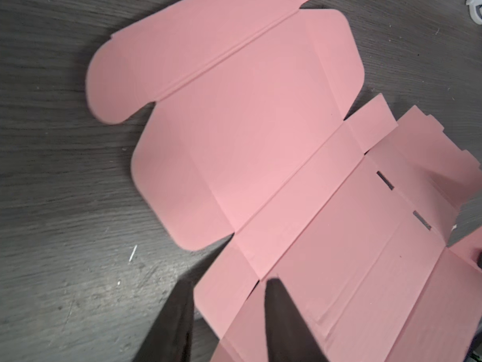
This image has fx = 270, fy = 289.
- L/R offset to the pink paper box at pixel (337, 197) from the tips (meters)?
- Right 0.094 m.
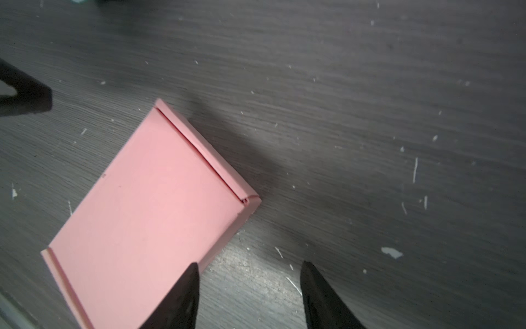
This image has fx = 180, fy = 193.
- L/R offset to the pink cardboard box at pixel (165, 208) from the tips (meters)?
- Left 0.062 m.
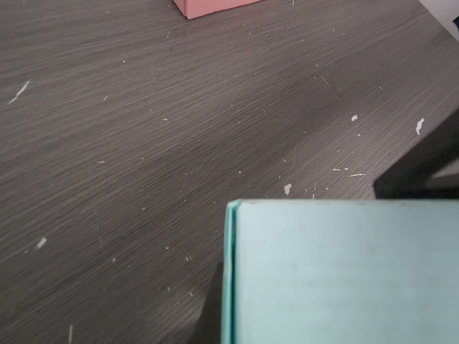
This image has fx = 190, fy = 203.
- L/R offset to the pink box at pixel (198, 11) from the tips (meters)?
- Left 0.038 m.
